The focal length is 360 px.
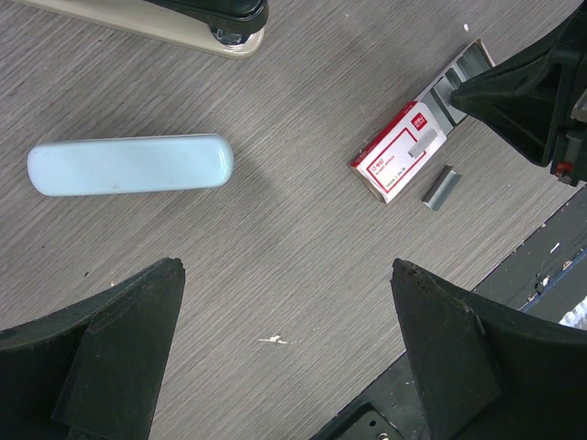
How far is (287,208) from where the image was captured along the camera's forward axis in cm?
26.2

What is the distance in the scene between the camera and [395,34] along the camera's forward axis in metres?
0.25

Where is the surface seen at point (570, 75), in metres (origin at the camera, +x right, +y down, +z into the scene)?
(0.116, -0.062, 0.150)

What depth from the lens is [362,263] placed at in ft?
0.95

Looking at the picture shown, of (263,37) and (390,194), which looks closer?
(263,37)

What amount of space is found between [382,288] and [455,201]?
0.10 metres

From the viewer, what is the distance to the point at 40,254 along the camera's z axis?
22.5 centimetres

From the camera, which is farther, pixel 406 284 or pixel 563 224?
pixel 563 224

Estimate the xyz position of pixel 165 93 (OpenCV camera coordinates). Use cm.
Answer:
(-8.0, -8.0, 22.3)

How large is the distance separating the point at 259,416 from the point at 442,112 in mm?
283

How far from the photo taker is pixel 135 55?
0.21 metres

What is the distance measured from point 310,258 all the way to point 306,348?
0.08m

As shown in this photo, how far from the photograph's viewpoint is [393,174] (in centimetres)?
26.6

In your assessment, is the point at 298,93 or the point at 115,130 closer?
the point at 115,130

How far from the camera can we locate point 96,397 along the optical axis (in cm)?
8.3

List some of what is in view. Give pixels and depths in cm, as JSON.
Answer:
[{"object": "pale blue stapler", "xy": [128, 165], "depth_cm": 18.5}, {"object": "box", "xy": [399, 151], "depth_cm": 26.3}]

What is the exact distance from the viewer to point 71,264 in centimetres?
23.1

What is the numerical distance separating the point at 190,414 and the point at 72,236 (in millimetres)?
163
